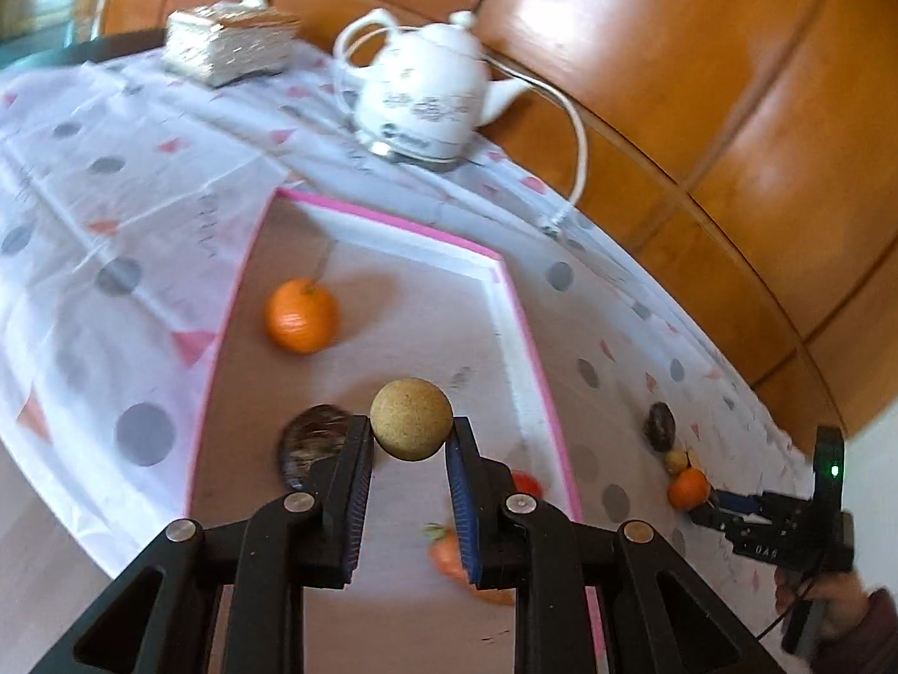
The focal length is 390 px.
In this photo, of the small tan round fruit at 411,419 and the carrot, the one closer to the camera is the small tan round fruit.
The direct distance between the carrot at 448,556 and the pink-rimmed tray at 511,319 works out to 17.7 cm.
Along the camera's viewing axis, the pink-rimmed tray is 28.1 cm out.
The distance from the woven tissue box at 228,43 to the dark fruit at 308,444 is 48.9 cm.
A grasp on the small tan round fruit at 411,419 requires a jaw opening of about 2.4 cm.
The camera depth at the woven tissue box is 36.2 cm.
